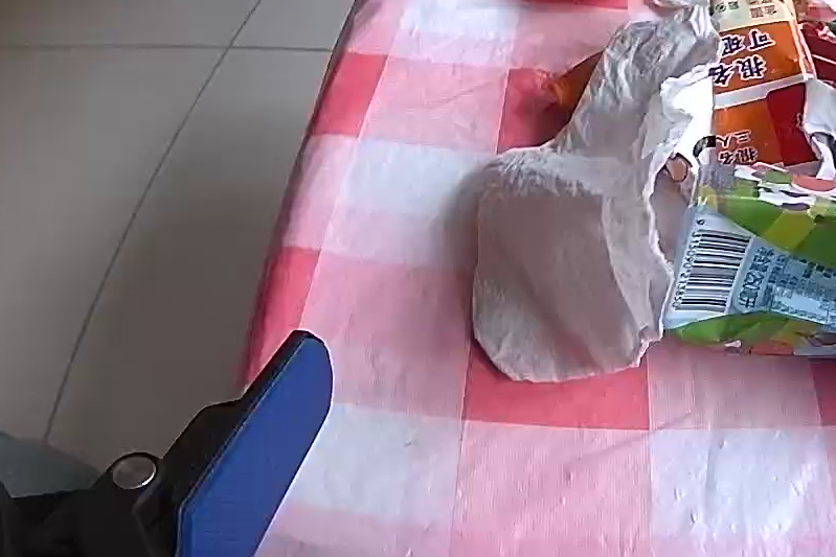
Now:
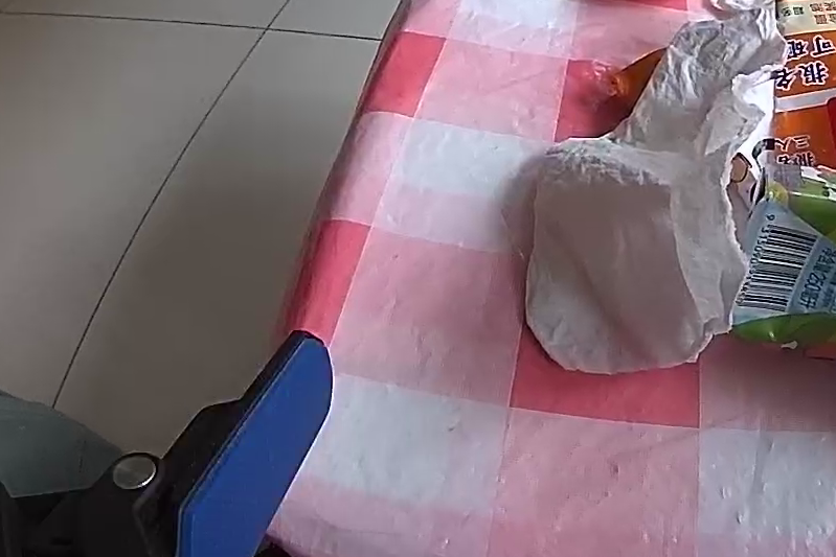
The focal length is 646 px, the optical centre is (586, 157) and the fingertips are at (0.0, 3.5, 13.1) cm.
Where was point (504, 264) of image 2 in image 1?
[451, 280]
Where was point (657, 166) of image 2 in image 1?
[593, 174]
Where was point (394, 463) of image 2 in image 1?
[358, 480]
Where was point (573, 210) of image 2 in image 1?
[513, 223]
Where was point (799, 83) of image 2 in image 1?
[738, 78]
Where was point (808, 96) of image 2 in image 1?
[747, 91]
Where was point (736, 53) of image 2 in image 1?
[671, 53]
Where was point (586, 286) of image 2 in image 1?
[530, 297]
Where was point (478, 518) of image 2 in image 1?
[438, 530]
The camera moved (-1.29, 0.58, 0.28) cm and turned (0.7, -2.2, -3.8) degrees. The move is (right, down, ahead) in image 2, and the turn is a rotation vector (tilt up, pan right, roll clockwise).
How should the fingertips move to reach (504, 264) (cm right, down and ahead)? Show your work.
Same point in image 1: (451, 280)
Lens distortion: too large to triangulate
Depth by eye ≈ 21.2 cm
Right of the camera = (x - centre x) × depth / focal length = (504 - 586) × 21.2 / 646 = -2.7 cm
Down from the camera = (y - centre y) × depth / focal length = (264 - 157) × 21.2 / 646 = 3.5 cm
From the fingertips = (right, down, depth) - fingertips = (-2.7, 3.5, 21.2) - (0.0, 3.5, 13.1) = (-2.7, 0.0, 8.1) cm
If I closed now, would that point be between the fingertips? no
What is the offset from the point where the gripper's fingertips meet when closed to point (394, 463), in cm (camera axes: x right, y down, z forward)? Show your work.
Same point in image 1: (358, 480)
Lens distortion: too large to triangulate
Depth by eye ≈ 15.9 cm
Right of the camera ≈ -5.3 cm
Down from the camera ≈ 8.5 cm
From the fingertips = (right, down, depth) - fingertips = (-5.3, 8.5, 15.9) - (0.0, 3.5, 13.1) = (-5.3, 5.0, 2.8) cm
If I closed now, would that point be between the fingertips? no
